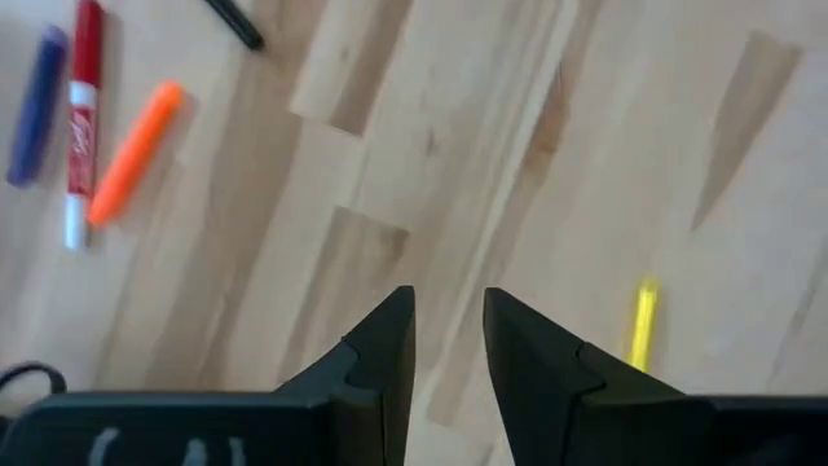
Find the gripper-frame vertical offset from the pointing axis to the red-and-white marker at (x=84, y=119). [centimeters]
up 3.9

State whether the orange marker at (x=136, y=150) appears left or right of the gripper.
left

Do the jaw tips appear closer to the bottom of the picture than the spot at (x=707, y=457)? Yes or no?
no

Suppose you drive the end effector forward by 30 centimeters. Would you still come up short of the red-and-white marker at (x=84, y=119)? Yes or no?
no

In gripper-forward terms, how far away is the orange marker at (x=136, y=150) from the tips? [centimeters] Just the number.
13.4

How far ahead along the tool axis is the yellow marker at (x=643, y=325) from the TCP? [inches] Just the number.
4.3

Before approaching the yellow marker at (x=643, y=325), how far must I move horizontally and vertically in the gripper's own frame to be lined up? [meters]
right 0.118, then down 0.072

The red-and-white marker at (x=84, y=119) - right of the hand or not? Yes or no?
no

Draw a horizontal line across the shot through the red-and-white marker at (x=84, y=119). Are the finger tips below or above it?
below

